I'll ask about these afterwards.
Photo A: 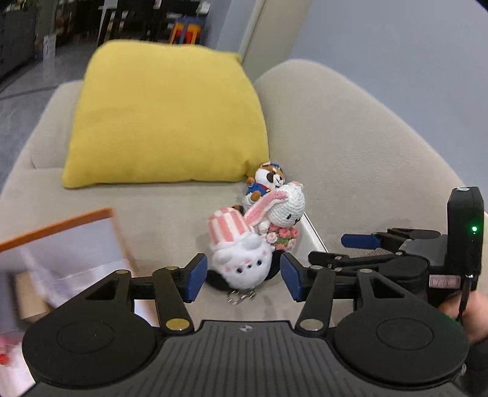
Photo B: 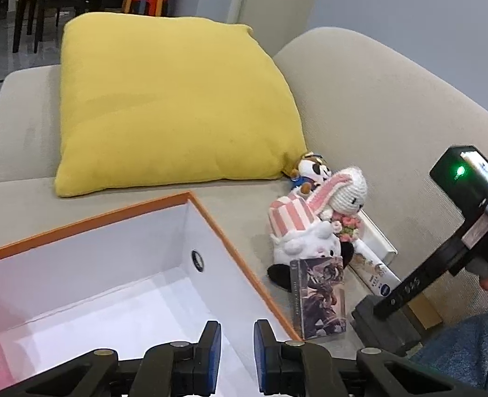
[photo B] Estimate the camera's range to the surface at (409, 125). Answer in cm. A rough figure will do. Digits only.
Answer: 50
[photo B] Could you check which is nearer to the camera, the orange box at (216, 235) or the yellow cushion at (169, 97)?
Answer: orange box
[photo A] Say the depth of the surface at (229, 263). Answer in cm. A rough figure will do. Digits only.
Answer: 26
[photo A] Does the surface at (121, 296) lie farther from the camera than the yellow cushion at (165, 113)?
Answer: nope
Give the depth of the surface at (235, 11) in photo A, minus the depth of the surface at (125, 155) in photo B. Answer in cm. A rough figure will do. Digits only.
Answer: 78
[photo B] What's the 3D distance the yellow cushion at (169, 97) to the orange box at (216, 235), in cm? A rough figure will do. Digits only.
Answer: 28
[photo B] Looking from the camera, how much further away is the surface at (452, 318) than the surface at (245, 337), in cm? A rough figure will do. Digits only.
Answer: 9
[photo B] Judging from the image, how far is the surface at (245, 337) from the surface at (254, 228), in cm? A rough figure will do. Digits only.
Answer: 20
